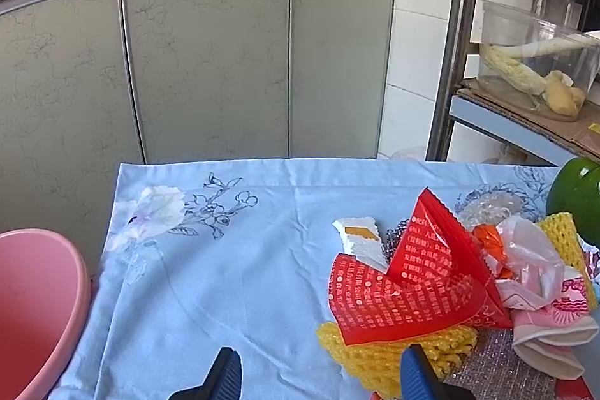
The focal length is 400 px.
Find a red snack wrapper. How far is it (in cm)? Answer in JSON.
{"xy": [437, 282], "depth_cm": 16.2}
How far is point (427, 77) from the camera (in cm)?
103.5
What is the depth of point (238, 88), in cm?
84.1
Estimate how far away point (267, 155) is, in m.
1.01
